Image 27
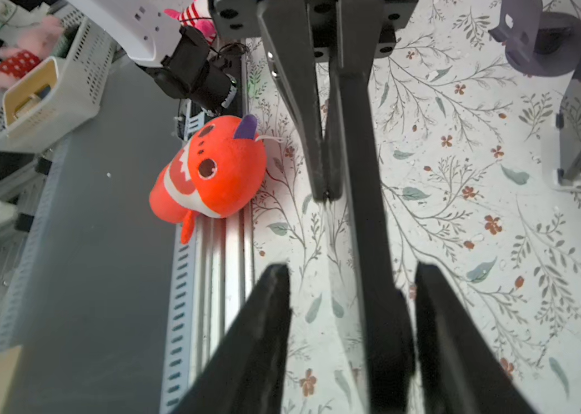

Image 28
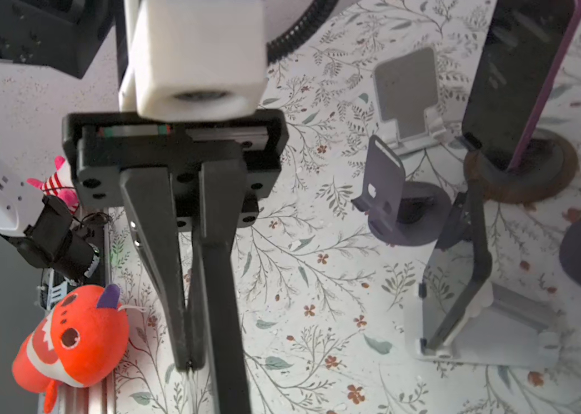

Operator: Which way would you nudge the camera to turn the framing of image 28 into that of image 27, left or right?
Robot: Left
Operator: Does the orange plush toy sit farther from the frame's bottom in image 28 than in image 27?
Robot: No
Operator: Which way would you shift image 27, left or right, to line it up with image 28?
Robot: Left
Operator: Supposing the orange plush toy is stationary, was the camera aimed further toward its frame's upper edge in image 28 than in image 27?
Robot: Yes
